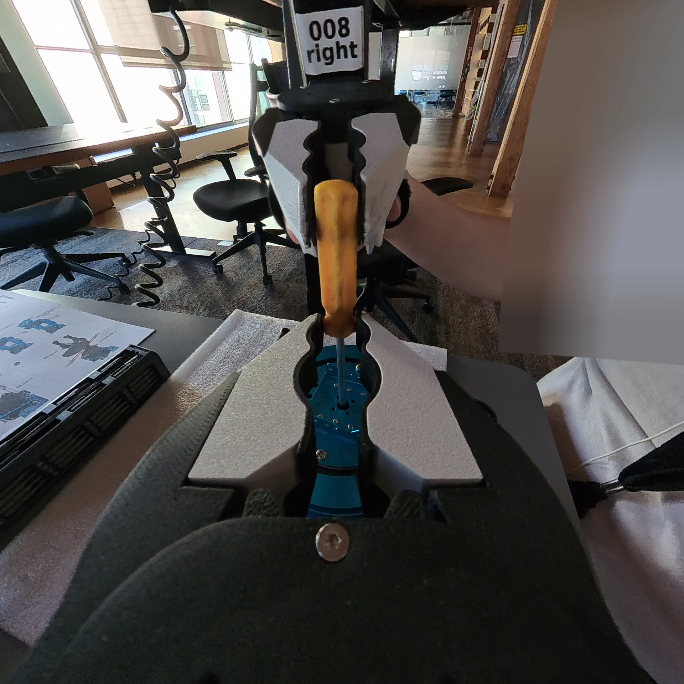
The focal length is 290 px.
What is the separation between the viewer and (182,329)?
1.233 feet

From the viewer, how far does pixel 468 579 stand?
46 mm

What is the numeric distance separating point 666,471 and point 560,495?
0.064m

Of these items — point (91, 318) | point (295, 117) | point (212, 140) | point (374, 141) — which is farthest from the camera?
point (212, 140)

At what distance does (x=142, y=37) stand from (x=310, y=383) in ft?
17.594

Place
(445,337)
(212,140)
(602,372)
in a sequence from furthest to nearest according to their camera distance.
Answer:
(212,140) > (445,337) > (602,372)

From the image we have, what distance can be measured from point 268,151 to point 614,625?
0.181 m

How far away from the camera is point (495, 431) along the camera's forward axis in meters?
0.074

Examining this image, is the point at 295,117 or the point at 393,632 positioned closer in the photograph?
the point at 393,632

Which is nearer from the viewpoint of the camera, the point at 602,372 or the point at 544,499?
the point at 544,499

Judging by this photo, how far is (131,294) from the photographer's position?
67.29 inches

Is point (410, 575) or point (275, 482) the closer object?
point (410, 575)

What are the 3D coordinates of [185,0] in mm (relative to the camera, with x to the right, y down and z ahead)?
(-294, -642, 539)

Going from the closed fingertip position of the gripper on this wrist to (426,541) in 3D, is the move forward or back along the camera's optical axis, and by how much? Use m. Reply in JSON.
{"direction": "back", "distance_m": 0.103}

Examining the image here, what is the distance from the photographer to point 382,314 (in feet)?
5.055

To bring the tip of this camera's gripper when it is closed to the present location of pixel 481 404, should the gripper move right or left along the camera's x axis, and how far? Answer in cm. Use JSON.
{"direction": "right", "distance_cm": 13.7}

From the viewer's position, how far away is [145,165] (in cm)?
141.9

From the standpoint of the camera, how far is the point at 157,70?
369.5 centimetres

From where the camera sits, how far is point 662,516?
7.74 inches

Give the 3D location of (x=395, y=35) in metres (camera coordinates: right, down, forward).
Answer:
(0.215, -1.234, 1.156)

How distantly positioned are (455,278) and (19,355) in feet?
1.613

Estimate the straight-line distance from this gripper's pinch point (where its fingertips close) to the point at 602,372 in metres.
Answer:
0.270

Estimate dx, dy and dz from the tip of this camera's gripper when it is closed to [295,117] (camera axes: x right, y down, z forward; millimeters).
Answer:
(-26, -115, 12)

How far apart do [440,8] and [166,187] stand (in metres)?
1.576

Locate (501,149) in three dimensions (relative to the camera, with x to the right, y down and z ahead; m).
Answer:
(1.611, -1.950, 2.901)

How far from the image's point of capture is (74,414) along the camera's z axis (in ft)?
0.767

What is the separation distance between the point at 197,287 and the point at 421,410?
195.3 centimetres
